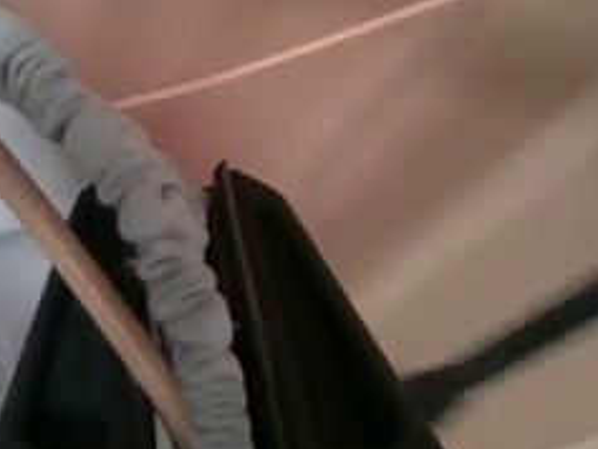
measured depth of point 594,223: 901 millimeters
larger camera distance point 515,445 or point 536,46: Point 515,445
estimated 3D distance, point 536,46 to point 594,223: 256 millimeters
